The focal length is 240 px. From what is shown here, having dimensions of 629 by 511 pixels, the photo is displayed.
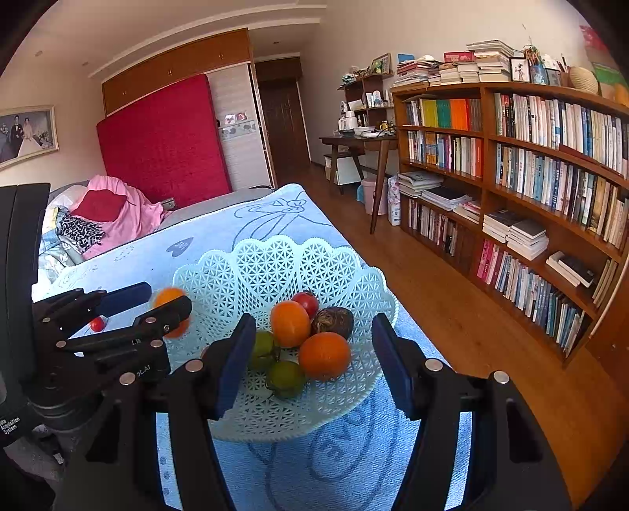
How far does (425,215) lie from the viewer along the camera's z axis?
161.1 cm

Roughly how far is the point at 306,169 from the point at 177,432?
4.992 m

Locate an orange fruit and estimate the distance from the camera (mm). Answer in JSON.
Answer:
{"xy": [169, 296], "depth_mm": 163}

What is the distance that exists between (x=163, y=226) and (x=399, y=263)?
1.865 meters

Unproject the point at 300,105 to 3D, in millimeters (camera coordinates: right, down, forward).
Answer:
(-245, -3508, 4782)

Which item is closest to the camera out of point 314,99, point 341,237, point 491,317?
point 341,237

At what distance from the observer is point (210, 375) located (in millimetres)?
72

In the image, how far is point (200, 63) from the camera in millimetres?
2265

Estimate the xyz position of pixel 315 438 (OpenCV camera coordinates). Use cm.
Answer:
(0.3, 12.5, 13.4)

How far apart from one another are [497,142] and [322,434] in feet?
4.299

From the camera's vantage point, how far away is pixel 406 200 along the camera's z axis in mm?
1747

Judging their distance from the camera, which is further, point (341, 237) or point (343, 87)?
point (343, 87)

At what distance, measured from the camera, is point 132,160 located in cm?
238.7

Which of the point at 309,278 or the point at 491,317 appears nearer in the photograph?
the point at 309,278

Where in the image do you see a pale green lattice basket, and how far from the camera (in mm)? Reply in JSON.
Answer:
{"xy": [274, 256], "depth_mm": 272}

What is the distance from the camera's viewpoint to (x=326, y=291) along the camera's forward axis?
0.246 metres

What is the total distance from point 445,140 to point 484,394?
1.547 m

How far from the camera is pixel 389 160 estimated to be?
1.960 meters

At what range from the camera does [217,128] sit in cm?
260.1
